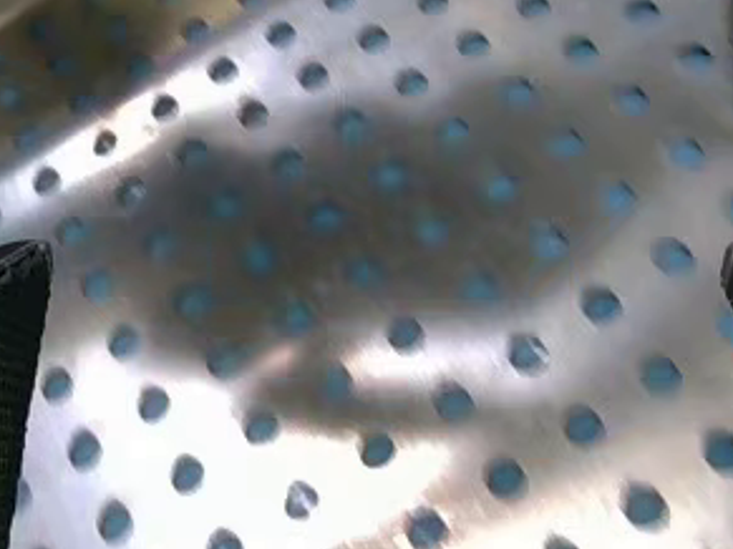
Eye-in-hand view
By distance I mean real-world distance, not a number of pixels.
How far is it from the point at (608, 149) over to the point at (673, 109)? 1.4 cm
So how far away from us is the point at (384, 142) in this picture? 18.9 cm
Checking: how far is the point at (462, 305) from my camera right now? 17.1 cm
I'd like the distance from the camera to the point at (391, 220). 18.1 cm
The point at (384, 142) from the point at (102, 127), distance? 6.1 cm
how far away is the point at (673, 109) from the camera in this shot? 18.1 cm
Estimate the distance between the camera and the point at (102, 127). 20.4 cm
